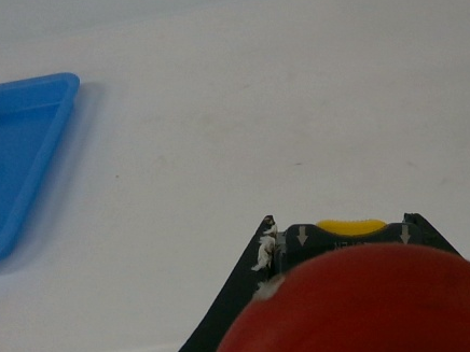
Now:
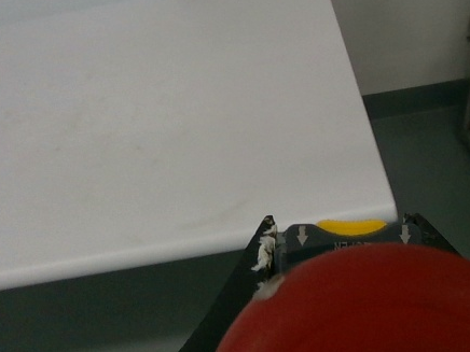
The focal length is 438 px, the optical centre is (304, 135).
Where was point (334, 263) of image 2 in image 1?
on the gripper
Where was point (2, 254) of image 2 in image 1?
hidden
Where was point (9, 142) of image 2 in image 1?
[227, 152]
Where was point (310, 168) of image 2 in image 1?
out of view
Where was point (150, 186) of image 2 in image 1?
[454, 207]
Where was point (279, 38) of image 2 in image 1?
out of view
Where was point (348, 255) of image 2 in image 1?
on the gripper
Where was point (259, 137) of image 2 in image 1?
out of view
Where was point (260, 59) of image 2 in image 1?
out of view
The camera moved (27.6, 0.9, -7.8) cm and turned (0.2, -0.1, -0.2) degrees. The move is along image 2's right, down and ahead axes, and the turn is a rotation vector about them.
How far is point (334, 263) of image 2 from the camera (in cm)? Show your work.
Same point in image 1: it moves with the camera, so can't triangulate
Depth by eye ≈ 7.1 cm
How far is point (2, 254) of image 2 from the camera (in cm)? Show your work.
Same point in image 1: hidden, so can't triangulate
Depth by eye ≈ 40.2 cm
